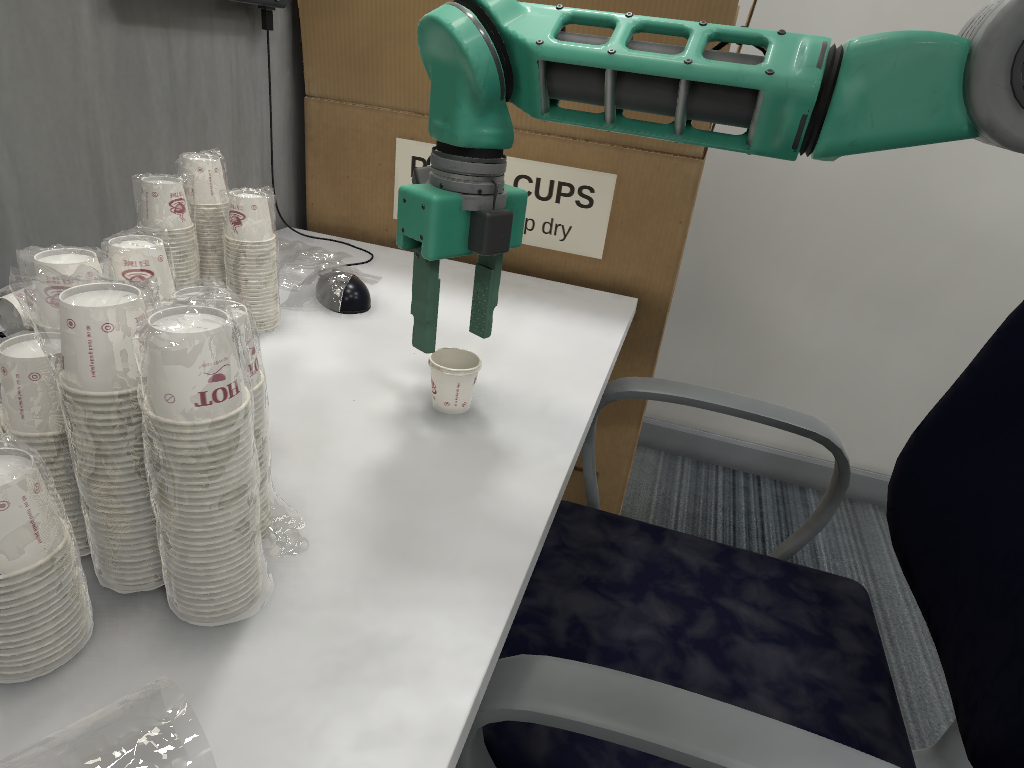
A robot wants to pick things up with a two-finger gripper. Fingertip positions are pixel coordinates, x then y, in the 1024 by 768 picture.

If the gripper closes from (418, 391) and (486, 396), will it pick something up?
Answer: Yes

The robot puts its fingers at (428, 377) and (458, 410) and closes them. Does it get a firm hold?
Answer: Yes

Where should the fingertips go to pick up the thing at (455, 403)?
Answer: [[410, 391], [493, 399]]

